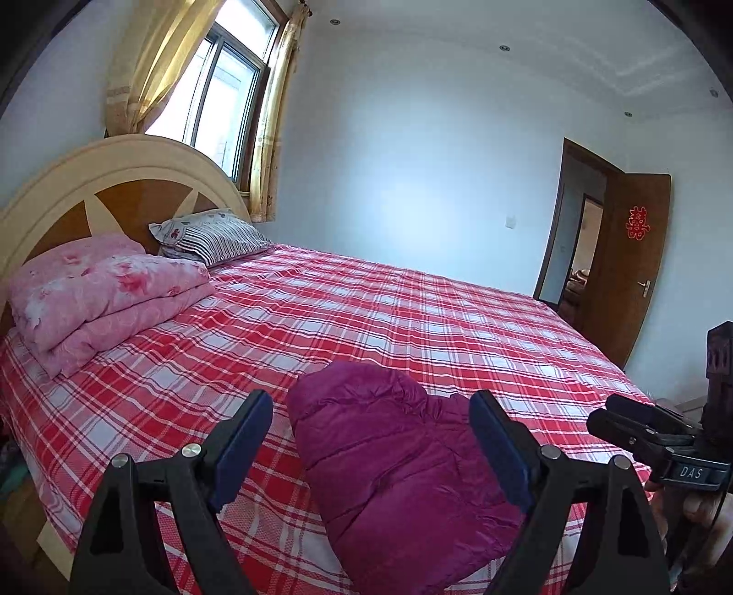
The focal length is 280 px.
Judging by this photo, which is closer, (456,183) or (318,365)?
(318,365)

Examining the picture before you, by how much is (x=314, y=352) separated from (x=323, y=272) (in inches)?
26.67

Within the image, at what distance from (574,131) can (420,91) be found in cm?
161.6

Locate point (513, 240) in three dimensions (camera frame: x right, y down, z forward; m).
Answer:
(1.299, -0.682, 2.280)

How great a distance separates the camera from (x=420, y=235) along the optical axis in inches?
92.80

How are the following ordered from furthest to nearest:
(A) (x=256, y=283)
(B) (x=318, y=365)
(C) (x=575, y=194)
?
(C) (x=575, y=194) > (A) (x=256, y=283) > (B) (x=318, y=365)

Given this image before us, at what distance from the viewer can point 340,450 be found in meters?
0.278

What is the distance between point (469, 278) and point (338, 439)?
237.7 cm

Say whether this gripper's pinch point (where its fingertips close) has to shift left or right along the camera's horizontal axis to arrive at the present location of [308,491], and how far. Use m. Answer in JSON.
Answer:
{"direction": "left", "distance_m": 0.076}

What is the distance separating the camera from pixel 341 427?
0.994 ft

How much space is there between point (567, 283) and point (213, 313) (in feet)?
15.705

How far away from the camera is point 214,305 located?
69.5 cm

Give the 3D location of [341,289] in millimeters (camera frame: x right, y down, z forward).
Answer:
(-111, -88, 1005)

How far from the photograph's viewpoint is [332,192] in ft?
7.563

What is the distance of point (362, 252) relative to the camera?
2447mm

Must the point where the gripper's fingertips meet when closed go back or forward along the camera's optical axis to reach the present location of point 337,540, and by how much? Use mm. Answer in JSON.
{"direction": "forward", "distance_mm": 72}

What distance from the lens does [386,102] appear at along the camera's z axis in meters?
1.993

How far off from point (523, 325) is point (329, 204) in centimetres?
194.2

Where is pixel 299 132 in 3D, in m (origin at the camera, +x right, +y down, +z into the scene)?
(-0.662, -1.678, 2.129)

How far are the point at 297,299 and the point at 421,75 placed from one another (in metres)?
2.481

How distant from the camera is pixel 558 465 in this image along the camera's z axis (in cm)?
6.2

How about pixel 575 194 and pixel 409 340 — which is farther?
pixel 575 194

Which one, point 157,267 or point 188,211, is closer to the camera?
point 157,267

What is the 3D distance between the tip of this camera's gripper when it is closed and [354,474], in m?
0.180

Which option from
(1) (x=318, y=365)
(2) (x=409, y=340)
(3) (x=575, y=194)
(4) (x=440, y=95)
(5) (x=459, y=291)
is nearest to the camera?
(1) (x=318, y=365)

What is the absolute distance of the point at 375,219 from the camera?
7.701 ft

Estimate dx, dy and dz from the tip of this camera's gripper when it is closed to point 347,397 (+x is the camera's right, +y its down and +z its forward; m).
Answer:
(-0.030, 0.071, 0.219)
